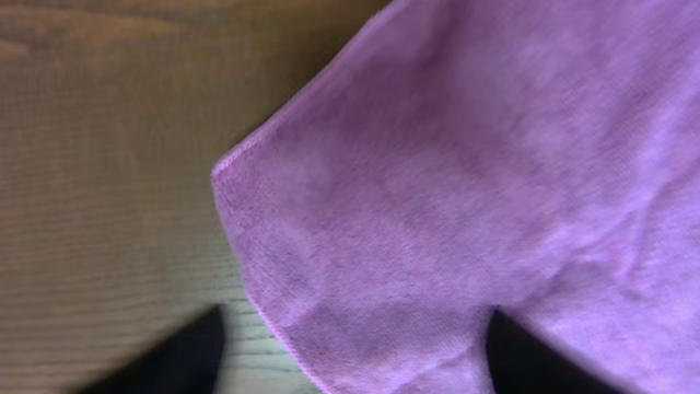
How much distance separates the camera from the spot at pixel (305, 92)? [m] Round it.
0.17 m from the camera.
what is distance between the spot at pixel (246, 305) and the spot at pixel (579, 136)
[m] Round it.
Around 0.18 m, point to point.
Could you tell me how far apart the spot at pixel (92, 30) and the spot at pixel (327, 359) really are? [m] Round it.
Around 0.20 m.
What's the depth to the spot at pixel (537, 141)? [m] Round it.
About 0.17 m from the camera.
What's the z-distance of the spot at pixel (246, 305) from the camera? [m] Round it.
Roughly 0.18 m from the viewpoint.
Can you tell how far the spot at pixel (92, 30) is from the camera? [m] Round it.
0.17 m.
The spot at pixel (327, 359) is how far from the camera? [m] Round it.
About 0.18 m from the camera.
